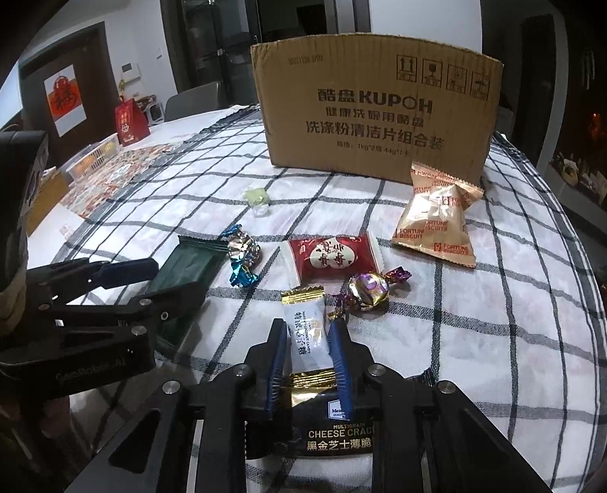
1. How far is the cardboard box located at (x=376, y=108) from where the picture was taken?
176 mm
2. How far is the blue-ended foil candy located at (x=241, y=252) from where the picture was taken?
156 mm
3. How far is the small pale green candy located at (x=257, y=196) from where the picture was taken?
211 mm
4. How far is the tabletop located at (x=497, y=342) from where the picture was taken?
99 mm
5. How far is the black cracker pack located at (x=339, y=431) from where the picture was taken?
78 mm
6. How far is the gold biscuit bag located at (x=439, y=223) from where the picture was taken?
147 mm
